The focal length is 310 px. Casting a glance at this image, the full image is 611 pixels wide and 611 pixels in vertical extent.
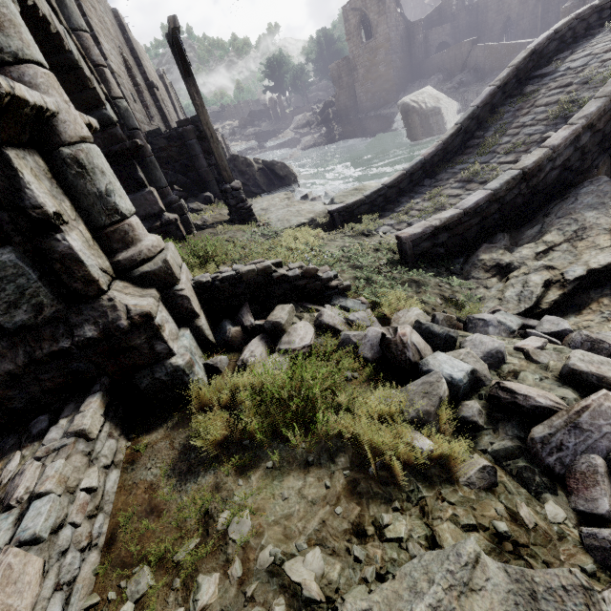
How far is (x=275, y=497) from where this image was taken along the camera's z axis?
2242 mm

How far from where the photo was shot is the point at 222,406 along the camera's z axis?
298 cm

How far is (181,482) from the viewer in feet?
7.93

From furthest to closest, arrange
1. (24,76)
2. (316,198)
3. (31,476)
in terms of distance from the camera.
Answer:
1. (316,198)
2. (24,76)
3. (31,476)

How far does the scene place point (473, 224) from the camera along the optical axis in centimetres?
629

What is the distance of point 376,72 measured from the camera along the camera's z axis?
37938mm

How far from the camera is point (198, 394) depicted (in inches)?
118

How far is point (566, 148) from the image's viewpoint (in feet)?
20.4

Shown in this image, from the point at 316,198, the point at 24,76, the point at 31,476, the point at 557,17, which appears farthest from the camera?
the point at 557,17

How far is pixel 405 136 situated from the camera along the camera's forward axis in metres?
25.8

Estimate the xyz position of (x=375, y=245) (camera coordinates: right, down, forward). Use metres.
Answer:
(1.58, -1.34, 6.88)

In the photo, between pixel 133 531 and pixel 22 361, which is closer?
pixel 133 531

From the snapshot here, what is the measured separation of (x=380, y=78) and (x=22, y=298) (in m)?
46.8

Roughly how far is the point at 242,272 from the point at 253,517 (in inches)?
109

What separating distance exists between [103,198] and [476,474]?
161 inches

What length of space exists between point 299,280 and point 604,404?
3300 millimetres

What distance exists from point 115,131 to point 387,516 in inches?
327

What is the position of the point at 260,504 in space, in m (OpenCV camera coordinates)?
(-0.33, 1.44, 2.21)

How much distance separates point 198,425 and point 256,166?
1638 cm

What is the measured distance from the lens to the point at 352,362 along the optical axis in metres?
3.43

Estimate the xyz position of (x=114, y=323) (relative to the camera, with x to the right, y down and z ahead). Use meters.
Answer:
(-1.69, 0.16, 2.70)

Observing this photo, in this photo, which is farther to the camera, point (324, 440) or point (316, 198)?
point (316, 198)

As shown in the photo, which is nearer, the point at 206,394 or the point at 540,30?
the point at 206,394
